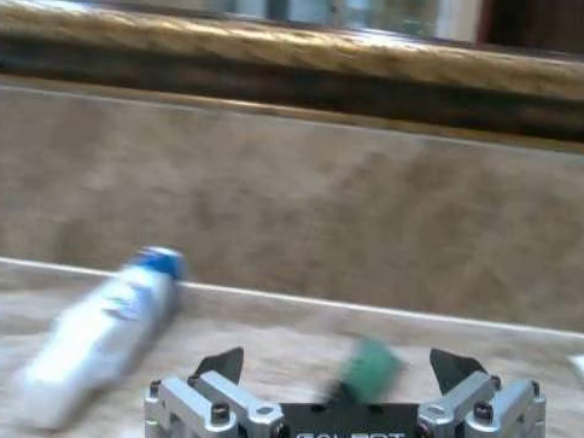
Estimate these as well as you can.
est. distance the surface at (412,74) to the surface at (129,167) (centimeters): 25.3
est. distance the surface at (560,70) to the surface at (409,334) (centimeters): 19.8
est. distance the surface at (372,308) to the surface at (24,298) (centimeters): 29.6
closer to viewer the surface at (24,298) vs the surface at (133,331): surface at (133,331)
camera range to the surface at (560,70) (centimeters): 29.6
